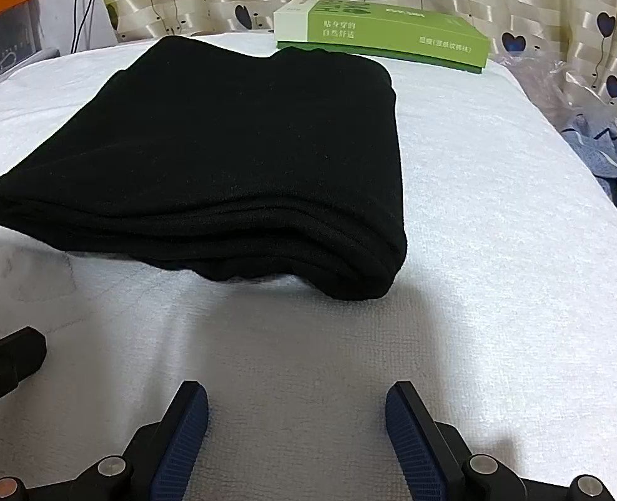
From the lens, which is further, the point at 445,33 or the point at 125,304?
the point at 445,33

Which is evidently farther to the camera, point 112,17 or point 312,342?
point 112,17

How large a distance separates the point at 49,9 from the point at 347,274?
2.973ft

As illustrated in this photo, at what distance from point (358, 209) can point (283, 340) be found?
0.053 metres

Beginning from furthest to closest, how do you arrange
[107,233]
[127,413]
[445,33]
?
[445,33] → [107,233] → [127,413]

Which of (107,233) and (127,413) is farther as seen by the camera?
(107,233)

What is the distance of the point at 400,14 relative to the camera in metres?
0.387

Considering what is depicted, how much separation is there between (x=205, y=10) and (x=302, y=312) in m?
0.645

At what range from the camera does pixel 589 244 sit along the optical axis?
18.0cm

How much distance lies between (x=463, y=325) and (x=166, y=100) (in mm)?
198

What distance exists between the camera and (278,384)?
0.121 metres

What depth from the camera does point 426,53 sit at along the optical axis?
0.371 meters

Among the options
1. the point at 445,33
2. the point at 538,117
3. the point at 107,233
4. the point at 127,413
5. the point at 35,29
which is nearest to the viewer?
the point at 127,413

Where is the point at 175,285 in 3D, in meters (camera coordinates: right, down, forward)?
(-0.054, 0.013, 0.149)

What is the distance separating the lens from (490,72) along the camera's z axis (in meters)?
0.392

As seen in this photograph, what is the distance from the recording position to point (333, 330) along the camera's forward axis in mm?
137

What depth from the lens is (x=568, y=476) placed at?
9.4 cm

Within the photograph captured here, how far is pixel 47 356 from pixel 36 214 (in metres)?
0.062

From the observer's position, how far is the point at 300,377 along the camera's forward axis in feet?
0.405

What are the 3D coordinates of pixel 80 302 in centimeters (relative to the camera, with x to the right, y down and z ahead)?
(-9.6, 2.0, 14.2)

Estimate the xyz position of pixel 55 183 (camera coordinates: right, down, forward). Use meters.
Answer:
(-0.106, -0.032, 0.136)

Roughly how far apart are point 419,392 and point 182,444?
0.258 feet

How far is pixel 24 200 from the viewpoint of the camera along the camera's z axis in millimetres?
134
